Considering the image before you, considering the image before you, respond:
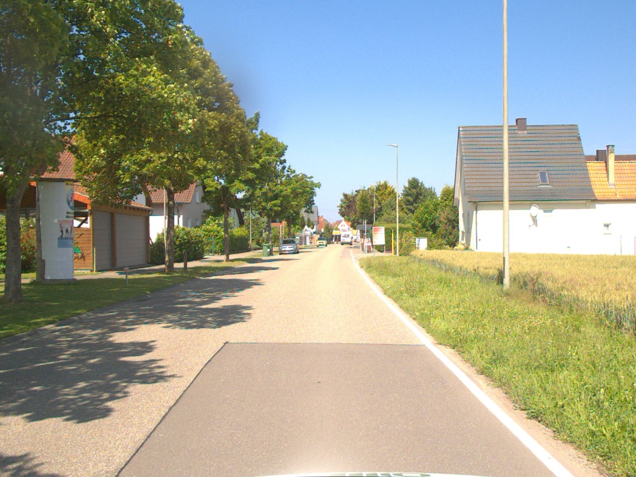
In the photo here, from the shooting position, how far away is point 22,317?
13.1 meters

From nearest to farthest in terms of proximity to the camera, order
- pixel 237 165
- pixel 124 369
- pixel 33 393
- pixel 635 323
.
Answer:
pixel 33 393 → pixel 124 369 → pixel 635 323 → pixel 237 165

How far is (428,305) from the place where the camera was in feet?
42.4

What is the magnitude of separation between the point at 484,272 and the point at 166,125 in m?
10.5

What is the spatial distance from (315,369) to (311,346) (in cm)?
153

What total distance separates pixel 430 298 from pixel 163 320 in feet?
17.8

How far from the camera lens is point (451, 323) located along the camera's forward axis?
10.1 m

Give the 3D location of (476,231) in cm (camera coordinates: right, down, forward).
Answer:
(1178, -47, 4742)

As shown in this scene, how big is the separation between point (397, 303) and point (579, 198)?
118 feet

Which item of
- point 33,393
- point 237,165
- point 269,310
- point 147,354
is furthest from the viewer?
point 237,165

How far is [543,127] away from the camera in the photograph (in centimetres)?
5051

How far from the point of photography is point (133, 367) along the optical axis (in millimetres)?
7795

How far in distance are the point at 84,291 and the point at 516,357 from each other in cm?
1504

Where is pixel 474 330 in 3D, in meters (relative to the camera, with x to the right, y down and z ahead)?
(2.30, 1.30, 9.35)

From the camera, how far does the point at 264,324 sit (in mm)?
11203

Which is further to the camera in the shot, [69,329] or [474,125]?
[474,125]

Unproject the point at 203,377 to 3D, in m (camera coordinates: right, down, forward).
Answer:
(-1.25, 1.44, 7.06)

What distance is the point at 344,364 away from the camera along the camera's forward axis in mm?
7811

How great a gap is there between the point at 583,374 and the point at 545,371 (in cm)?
43

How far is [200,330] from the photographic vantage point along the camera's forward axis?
34.8ft

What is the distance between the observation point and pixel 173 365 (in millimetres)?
7769

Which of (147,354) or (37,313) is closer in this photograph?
(147,354)
